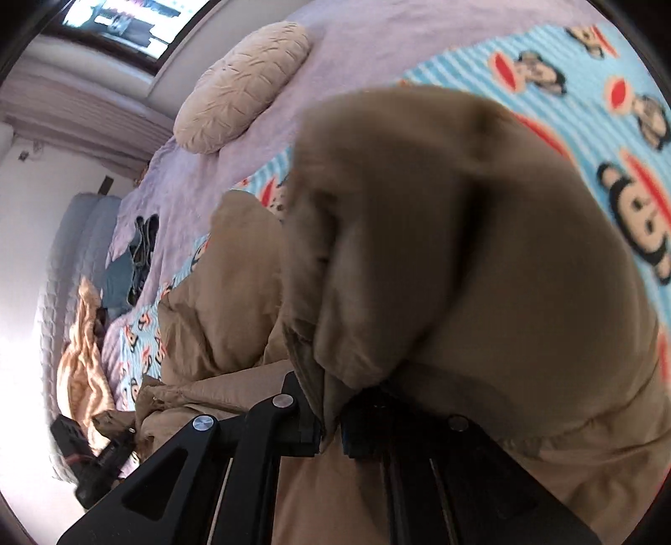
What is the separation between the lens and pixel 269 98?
338 mm

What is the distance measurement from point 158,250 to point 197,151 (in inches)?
10.81

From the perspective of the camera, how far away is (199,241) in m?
0.368

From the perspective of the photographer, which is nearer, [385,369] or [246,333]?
[385,369]

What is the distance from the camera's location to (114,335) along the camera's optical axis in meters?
0.680

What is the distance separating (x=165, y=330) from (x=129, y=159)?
6.497 feet

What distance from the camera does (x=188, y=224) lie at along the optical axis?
436mm

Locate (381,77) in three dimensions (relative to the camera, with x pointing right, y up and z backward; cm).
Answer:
(5.3, 22.1, -20.4)

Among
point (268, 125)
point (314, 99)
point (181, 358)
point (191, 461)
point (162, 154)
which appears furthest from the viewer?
point (162, 154)

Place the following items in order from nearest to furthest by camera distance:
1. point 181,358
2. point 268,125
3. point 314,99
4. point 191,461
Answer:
point 191,461 < point 181,358 < point 314,99 < point 268,125

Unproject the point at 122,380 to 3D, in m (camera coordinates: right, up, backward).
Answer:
(-0.624, -0.279, -0.550)

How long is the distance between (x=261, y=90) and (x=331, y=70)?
127 mm

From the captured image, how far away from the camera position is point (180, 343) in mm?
217

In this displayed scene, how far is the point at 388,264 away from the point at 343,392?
0.140ft

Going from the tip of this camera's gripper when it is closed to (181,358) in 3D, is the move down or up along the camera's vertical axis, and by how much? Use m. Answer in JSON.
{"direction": "down", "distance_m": 0.032}

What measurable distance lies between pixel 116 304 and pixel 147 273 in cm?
31.7

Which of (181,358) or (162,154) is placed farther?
(162,154)

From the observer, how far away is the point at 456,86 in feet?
0.488

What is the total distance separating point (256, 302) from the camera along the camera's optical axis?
167 millimetres

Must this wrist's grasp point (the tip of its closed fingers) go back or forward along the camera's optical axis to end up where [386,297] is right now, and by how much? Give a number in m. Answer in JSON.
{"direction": "back", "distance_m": 0.076}

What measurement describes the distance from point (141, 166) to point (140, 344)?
1.722m

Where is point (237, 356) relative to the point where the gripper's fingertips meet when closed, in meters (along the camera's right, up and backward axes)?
(-0.071, -0.016, -0.053)

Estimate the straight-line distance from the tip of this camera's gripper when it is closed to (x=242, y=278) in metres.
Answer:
0.083

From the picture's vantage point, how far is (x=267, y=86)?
31.7 centimetres

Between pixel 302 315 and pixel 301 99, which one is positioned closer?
pixel 302 315

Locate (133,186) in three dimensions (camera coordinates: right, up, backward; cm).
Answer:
(-153.5, 78.6, -147.1)

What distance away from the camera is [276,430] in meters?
0.067
